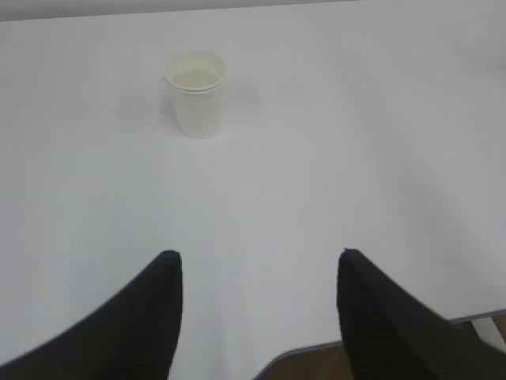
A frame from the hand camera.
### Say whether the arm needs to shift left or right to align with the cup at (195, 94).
Left.

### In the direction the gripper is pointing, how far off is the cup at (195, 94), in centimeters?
Approximately 31.6 centimeters.

